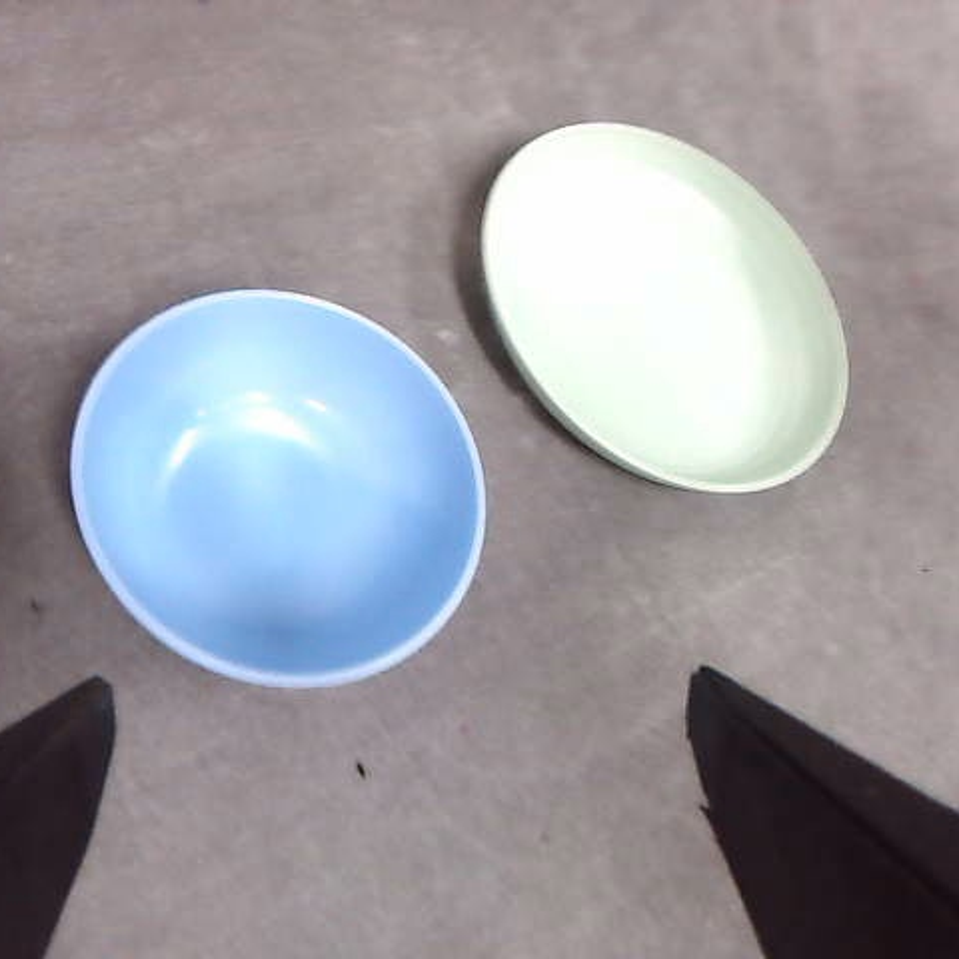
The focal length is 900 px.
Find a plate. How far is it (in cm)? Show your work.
Pixel: (662, 304)
Opposite edges: (523, 148), (800, 472)
Size in the image = √((800 − 523)² + (472 − 148)²) = 426 px
Actual size ≈ 19.9 cm
Distance from the camera = focal length × actual size ÷ size in the image = 900 × 19.9 ÷ 426 = 42.0 cm
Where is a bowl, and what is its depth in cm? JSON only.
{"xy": [278, 488], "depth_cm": 33.8}
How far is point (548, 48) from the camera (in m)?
0.506
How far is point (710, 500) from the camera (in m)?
0.428
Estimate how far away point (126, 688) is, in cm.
30.5
